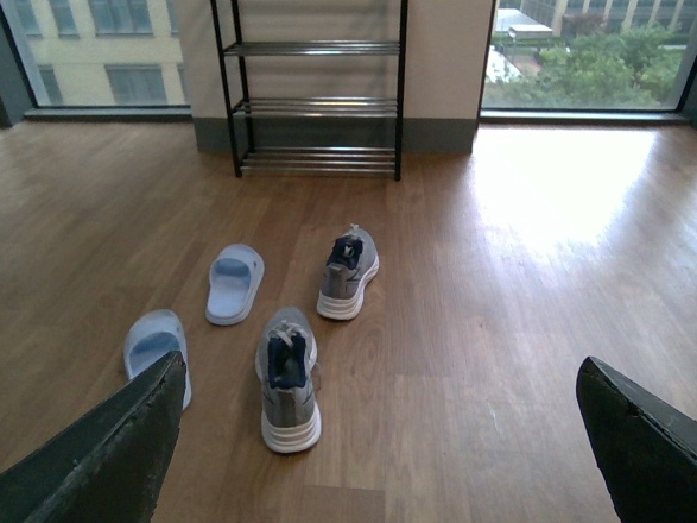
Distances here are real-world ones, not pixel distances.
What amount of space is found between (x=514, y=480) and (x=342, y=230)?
734 mm

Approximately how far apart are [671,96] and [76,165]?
2.343 meters

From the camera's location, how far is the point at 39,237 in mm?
1192

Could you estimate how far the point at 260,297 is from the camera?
38.52 inches

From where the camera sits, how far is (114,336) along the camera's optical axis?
0.880 meters

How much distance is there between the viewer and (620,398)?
86mm

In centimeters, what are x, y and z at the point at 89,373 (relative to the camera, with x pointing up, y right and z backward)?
(-19.4, -44.7, -80.5)

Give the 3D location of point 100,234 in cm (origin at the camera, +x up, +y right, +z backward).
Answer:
(6.9, -63.9, -120.3)

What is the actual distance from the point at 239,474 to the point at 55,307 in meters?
0.573

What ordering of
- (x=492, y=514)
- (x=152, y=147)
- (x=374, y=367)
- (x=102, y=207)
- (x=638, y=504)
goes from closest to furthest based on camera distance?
(x=638, y=504) → (x=492, y=514) → (x=374, y=367) → (x=102, y=207) → (x=152, y=147)

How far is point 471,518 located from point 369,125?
1.321 meters

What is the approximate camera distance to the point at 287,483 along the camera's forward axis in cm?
64.4

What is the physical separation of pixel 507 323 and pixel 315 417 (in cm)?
42.7

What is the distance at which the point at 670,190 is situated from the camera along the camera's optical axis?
1400 mm

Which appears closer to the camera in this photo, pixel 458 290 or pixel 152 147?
pixel 458 290

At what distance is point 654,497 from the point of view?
0.078 meters

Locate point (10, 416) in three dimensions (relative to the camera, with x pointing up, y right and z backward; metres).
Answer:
(-0.244, -0.533, -0.732)

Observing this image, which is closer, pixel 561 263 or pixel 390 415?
pixel 390 415

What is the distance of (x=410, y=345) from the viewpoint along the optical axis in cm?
85.7

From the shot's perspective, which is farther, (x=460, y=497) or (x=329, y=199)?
(x=329, y=199)

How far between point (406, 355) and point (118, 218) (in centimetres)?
90.3

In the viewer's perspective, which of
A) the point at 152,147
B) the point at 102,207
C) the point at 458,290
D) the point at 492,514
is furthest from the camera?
the point at 152,147

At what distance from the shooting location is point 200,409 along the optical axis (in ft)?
2.452
